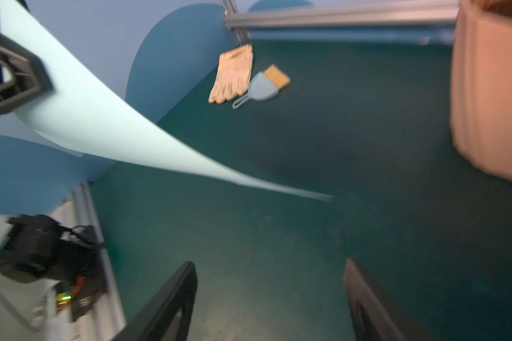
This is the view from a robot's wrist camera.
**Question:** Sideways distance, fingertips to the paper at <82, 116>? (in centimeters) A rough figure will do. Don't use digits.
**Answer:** twelve centimetres left

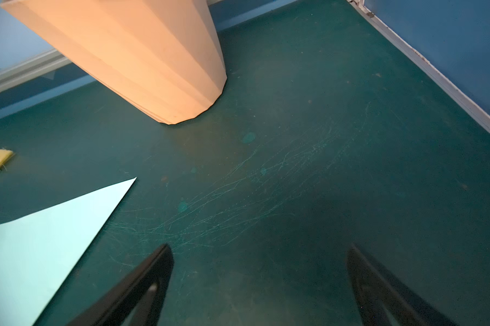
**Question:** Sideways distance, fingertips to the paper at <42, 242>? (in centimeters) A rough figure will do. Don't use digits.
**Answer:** thirty-one centimetres left

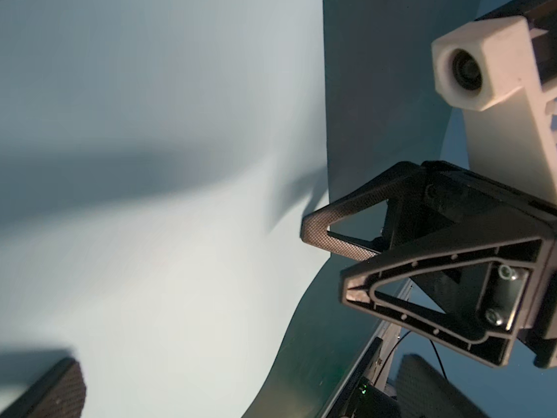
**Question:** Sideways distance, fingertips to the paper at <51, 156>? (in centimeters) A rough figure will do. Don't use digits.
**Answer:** four centimetres left

